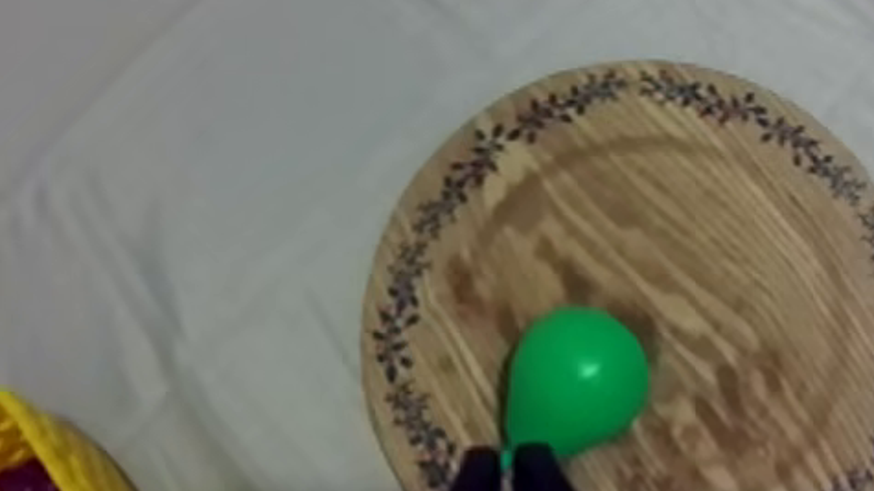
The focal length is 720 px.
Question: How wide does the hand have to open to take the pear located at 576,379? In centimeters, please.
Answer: 7.4 centimeters

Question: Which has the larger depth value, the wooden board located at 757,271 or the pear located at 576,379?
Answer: the wooden board

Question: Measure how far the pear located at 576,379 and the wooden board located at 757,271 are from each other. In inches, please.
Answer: 5.6 inches

